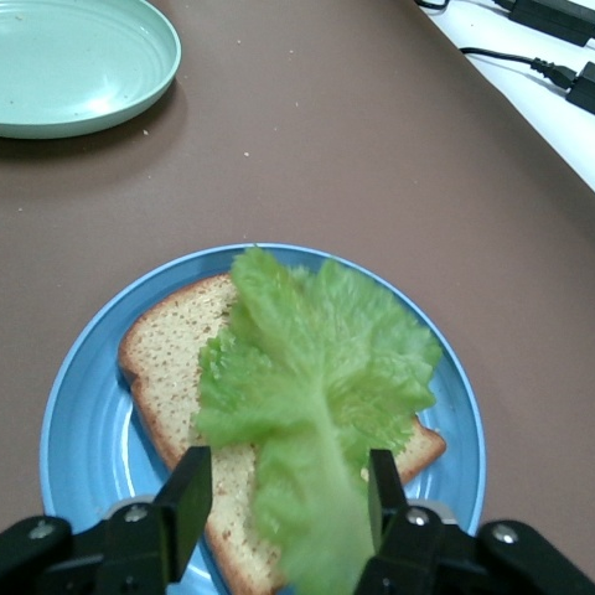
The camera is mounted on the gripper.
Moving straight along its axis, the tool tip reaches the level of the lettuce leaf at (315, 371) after 2 in.
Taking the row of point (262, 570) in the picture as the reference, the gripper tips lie above it.
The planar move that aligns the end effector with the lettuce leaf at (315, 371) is 0 in right and 1 in up.
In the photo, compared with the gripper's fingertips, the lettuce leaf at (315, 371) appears higher.
